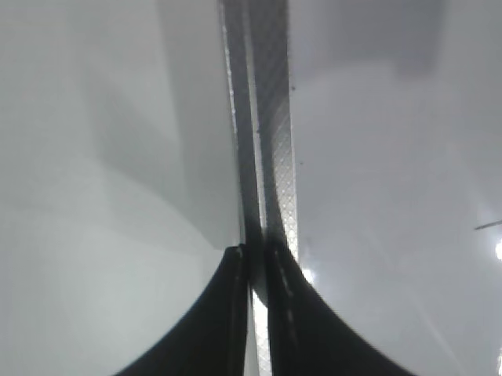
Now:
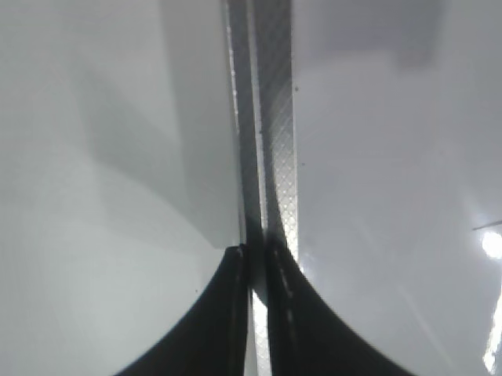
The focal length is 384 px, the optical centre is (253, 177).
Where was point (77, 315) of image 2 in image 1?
[92, 325]
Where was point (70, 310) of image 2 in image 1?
[85, 321]
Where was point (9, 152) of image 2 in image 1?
[27, 166]
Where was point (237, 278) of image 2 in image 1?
on the gripper
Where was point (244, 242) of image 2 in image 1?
on the gripper
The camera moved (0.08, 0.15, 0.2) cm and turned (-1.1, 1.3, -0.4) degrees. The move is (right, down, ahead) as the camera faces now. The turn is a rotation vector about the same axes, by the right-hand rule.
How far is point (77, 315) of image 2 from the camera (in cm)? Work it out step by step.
In image 1: (92, 325)
Lens distortion: small
With the camera's turn undone = (92, 325) rotated by (1.1, -1.3, 0.4) degrees = (82, 317)
Parallax in x = 82 - 77 = 5 px, too small to triangulate
Depth ~ 14.7 cm
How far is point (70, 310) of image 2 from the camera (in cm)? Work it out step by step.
In image 1: (85, 321)
Lens distortion: small
With the camera's turn undone = (85, 321) rotated by (1.1, -1.3, 0.4) degrees = (75, 313)
Parallax in x = 75 - 70 = 5 px, too small to triangulate
Depth ~ 14.6 cm
